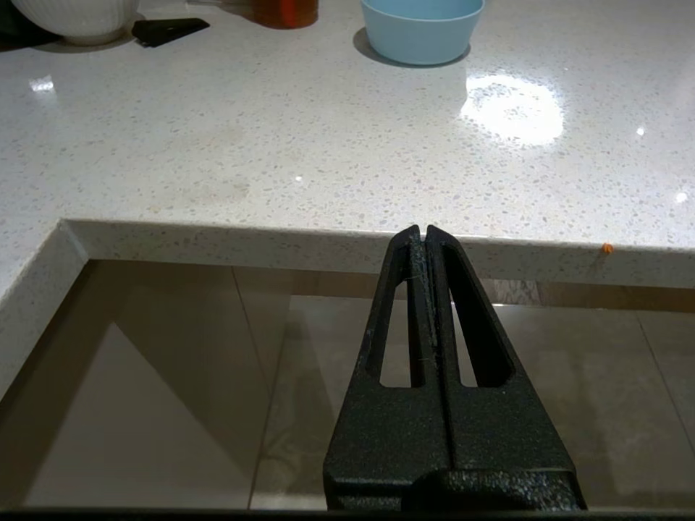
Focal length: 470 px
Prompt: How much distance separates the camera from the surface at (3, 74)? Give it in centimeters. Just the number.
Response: 41.5

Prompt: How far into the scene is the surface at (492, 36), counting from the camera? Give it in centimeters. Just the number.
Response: 48.0

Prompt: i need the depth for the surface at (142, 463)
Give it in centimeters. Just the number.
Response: 45.6

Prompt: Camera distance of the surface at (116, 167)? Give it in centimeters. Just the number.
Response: 32.2

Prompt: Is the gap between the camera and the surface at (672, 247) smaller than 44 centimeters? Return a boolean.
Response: True

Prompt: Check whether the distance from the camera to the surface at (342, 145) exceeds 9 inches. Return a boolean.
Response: True

